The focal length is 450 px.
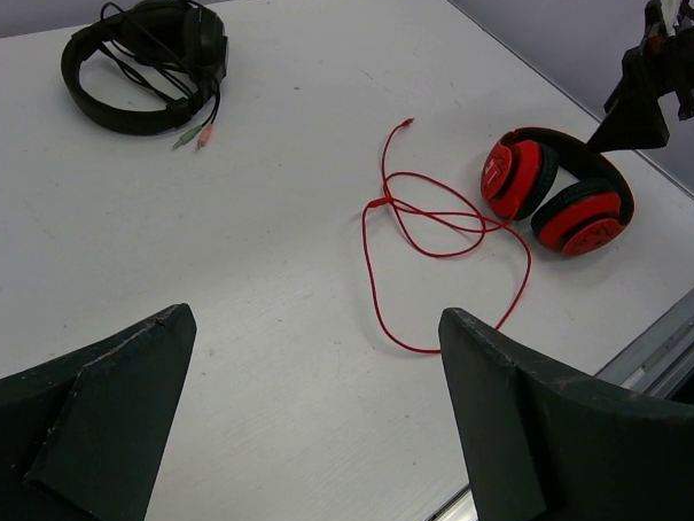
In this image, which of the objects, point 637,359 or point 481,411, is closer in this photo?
point 481,411

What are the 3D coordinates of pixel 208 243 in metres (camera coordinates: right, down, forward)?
(-0.137, -0.016, 0.440)

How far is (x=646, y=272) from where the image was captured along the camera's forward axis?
0.54 metres

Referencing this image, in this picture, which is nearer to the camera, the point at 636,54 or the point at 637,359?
the point at 636,54

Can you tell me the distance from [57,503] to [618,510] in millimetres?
91

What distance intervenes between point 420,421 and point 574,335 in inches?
7.78

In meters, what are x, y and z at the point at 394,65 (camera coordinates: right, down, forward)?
(0.069, -0.286, 0.666)

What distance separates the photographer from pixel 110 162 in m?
0.47

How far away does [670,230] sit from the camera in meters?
0.58

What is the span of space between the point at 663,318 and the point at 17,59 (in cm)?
80.6

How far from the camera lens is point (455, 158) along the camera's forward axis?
58.0 cm

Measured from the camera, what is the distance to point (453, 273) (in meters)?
0.48

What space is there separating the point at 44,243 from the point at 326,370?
0.29m

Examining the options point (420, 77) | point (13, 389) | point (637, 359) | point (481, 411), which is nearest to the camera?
point (13, 389)

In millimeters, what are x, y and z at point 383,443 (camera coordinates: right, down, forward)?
(30, 151, 369)

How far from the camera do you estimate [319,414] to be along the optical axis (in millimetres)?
372

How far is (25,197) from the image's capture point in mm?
426

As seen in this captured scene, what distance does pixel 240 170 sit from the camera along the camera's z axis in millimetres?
499

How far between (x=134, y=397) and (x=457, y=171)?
51.7 cm

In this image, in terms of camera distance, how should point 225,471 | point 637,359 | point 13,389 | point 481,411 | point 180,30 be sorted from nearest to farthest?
point 13,389, point 481,411, point 225,471, point 637,359, point 180,30

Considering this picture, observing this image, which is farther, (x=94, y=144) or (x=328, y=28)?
(x=328, y=28)

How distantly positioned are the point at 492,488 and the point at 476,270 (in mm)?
401

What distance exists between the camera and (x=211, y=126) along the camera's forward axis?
1.714 feet
